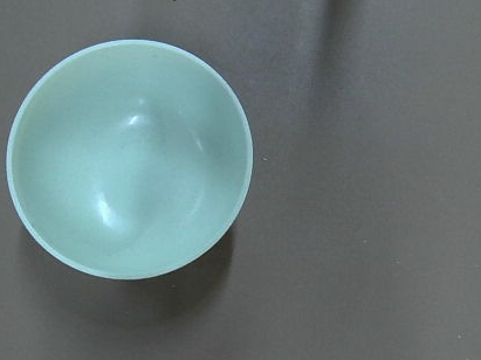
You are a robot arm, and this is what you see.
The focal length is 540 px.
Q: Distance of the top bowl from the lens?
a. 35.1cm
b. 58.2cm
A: a
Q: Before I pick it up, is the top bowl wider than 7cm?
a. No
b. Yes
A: b
